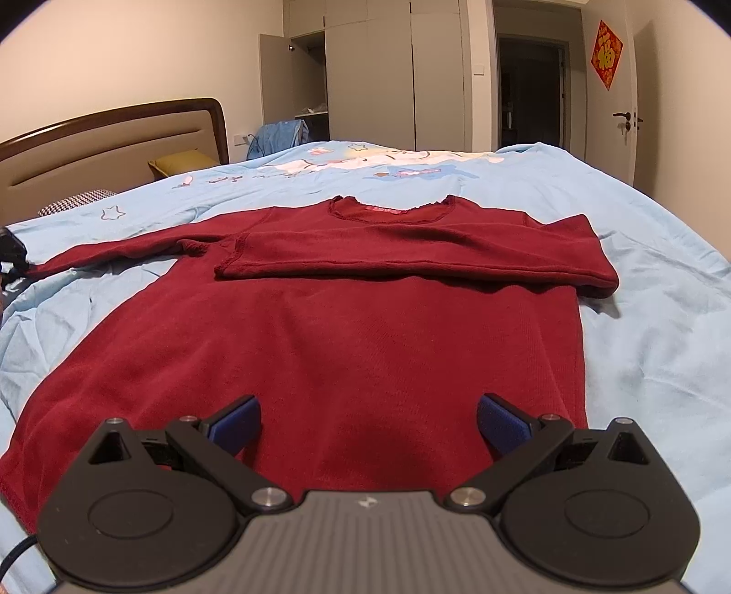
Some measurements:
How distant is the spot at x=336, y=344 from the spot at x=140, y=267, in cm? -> 33.0 cm
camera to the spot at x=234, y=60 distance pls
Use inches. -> Close to 82.4 in.
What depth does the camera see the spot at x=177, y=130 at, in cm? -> Roughly 167.8 cm.
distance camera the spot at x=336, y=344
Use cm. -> Roughly 18.5 cm from the viewpoint.
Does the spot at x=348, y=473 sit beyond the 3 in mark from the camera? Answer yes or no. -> yes
